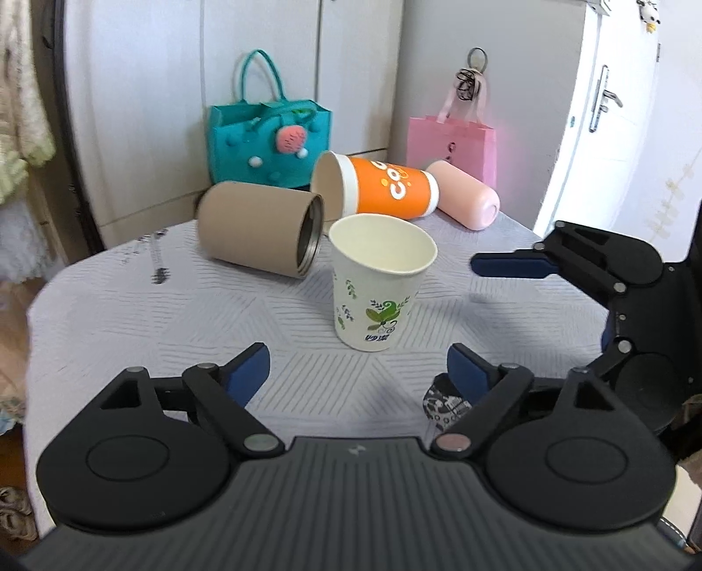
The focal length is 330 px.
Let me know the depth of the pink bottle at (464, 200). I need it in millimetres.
374 millimetres
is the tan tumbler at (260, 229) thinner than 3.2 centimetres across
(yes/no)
No
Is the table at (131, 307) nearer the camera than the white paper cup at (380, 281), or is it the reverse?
The white paper cup
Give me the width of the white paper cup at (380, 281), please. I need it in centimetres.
5.7 centimetres
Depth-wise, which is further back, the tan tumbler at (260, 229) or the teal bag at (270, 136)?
The teal bag
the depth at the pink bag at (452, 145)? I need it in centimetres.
89.5 centimetres
